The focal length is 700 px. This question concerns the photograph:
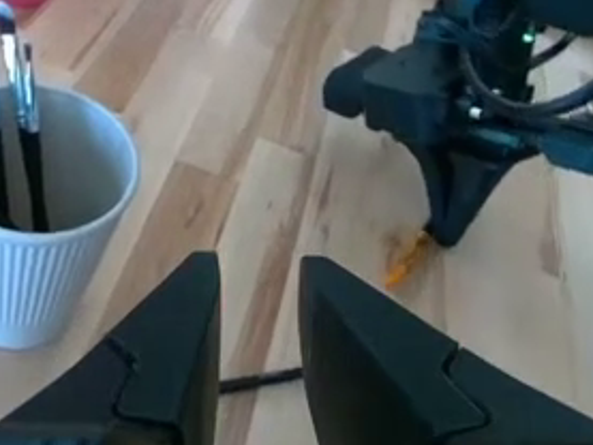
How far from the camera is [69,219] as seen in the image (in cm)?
31.5

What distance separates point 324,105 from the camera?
0.47 meters

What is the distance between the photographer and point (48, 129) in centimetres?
28.9

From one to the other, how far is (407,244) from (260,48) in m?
0.20

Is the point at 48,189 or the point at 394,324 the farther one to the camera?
the point at 48,189

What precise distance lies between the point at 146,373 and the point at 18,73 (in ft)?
0.76

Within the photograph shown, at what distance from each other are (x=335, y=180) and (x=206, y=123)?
9.5cm

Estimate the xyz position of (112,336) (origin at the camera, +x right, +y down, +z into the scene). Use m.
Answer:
(-0.020, 0.013, 0.076)

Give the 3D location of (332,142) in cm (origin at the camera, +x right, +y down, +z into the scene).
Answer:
(2.4, -5.7, 49.7)

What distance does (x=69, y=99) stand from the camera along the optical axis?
0.932ft

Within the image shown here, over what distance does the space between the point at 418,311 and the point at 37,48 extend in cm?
30.3

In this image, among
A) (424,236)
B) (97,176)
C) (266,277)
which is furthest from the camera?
(424,236)

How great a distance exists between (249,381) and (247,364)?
1.1cm

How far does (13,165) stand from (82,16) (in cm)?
24.7

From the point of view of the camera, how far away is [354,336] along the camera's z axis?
0.08 meters

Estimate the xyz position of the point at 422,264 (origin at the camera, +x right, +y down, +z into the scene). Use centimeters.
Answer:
(7.7, 2.5, 45.3)

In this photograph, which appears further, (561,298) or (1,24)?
(561,298)

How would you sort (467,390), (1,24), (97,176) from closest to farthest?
(467,390), (1,24), (97,176)

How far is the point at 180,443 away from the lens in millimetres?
62

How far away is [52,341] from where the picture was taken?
33.0 cm

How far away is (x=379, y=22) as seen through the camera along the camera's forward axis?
62.7 centimetres

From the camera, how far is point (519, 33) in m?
0.39

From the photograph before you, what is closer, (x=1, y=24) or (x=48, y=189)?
(x=1, y=24)
